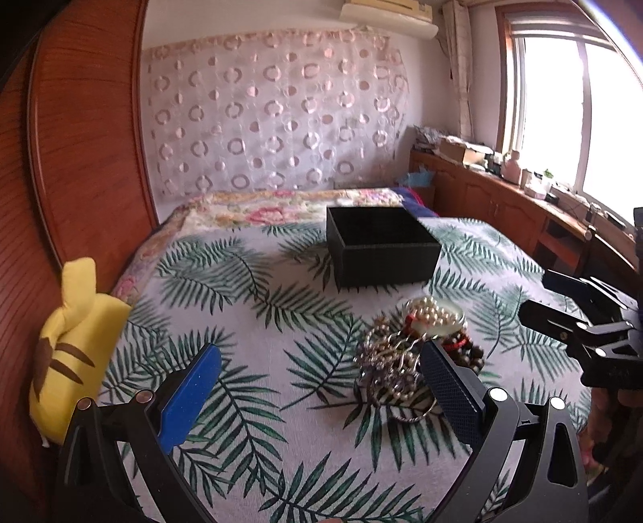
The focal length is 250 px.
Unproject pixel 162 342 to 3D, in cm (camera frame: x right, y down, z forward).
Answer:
(-17.1, 7.3, 22.0)

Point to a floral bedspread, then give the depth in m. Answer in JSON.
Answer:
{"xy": [281, 209], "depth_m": 1.258}

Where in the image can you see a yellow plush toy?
[68,349]

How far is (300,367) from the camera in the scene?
21.0cm

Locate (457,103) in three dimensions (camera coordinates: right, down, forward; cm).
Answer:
(121.3, -151.8, 155.6)

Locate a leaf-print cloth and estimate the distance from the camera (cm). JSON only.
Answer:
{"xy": [257, 354], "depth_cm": 22.0}

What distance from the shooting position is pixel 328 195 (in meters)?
1.43

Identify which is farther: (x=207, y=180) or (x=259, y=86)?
(x=207, y=180)

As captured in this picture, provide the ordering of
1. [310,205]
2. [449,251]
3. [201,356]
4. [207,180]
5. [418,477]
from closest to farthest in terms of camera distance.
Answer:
1. [201,356]
2. [418,477]
3. [449,251]
4. [310,205]
5. [207,180]

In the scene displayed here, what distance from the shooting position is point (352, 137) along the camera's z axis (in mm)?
1919

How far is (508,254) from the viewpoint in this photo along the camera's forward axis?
0.38 m

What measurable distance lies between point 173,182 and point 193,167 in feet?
0.77

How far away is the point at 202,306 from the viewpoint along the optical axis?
26.8 centimetres

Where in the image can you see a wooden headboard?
[80,132]

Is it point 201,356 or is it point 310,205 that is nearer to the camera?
point 201,356

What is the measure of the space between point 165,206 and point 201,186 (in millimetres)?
410

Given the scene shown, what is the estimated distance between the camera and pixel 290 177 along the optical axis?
6.718 ft

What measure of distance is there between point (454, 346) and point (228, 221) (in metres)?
1.14

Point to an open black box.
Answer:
(381, 245)

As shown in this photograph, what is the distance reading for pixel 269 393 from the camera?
0.19 metres

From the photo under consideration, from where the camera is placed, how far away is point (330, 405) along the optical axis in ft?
0.59

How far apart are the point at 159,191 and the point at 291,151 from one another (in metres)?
1.25
